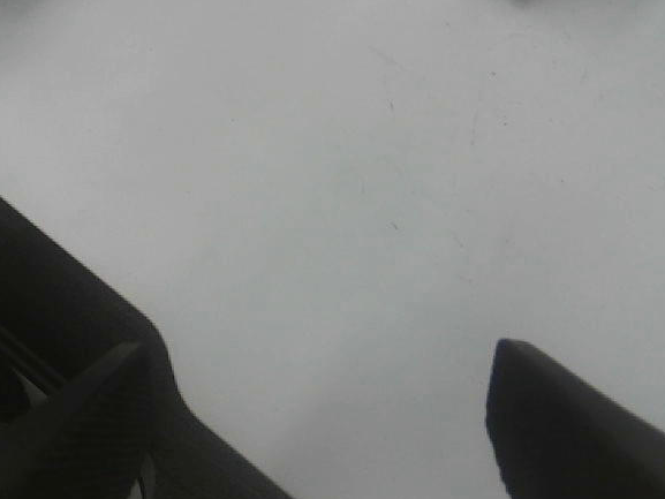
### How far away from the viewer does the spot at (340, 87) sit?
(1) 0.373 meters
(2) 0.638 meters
(1)

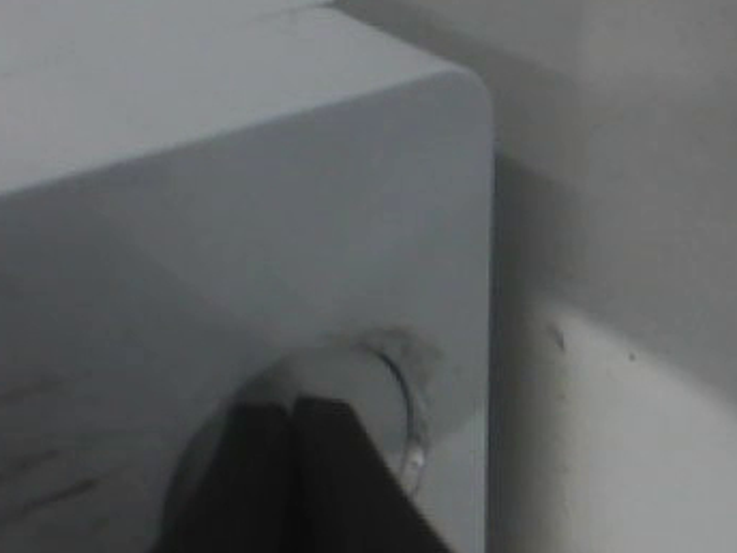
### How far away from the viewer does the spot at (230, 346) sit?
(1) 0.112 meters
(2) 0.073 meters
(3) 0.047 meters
(1)

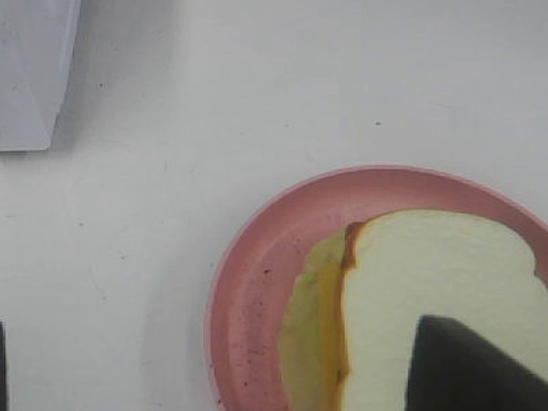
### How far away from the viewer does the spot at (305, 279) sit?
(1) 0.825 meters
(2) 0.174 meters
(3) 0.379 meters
(3)

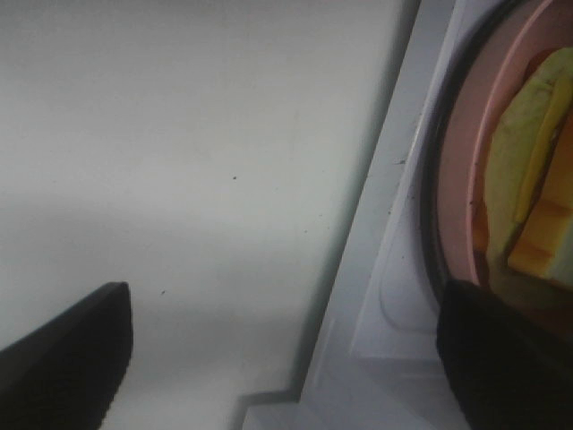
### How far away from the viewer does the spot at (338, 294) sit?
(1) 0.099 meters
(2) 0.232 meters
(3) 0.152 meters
(2)

